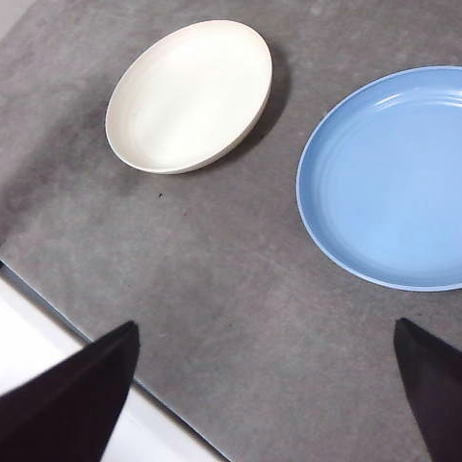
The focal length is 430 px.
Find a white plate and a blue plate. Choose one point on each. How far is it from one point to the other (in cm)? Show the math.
White plate: pixel (190, 94), depth ≈ 49.9 cm
Blue plate: pixel (432, 175), depth ≈ 35.5 cm
Difference in the image plane ≈ 24.9 cm
Depth difference = 49.9 - 35.5 = 14.4 cm
Total distance = √(difference in the image plane² + depth difference²) = √(24.9² + 14.4²) = 28.8 cm
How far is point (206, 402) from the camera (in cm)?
34.6
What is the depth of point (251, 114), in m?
0.444
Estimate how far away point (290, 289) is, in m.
0.361
